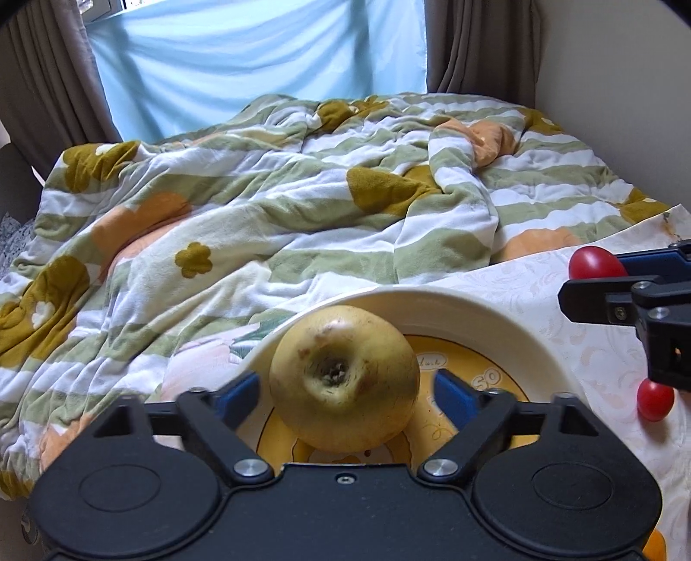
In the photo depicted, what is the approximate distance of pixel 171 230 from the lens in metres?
0.524

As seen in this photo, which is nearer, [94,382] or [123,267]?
[94,382]

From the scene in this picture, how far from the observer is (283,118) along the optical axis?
2.668 feet

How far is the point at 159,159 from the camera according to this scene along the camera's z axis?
56.1 centimetres

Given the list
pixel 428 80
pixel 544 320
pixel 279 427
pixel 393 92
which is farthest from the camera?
pixel 393 92

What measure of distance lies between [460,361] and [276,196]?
485 mm

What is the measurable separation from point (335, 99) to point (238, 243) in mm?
705

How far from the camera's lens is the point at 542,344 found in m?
0.150

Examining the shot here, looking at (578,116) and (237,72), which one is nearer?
(578,116)

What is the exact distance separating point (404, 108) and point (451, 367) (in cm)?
90.1

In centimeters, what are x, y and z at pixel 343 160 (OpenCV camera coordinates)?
(-0.5, -32.7, 69.3)

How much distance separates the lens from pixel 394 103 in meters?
0.837

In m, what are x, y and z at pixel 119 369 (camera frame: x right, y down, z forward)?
(-0.366, 0.110, 0.419)

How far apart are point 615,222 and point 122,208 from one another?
0.974 meters

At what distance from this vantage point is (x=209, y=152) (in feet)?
2.003

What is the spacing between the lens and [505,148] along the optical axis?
0.676 metres

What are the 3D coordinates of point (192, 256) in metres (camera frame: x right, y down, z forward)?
(-0.257, -0.076, 0.494)

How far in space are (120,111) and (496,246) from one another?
1.393 m

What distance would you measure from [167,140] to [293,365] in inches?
45.90

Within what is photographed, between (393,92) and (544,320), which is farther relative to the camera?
(393,92)

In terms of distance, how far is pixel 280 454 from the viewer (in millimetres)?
158

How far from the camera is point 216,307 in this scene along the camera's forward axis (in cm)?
47.3

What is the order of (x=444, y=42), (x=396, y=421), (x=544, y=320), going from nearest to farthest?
(x=396, y=421) → (x=544, y=320) → (x=444, y=42)
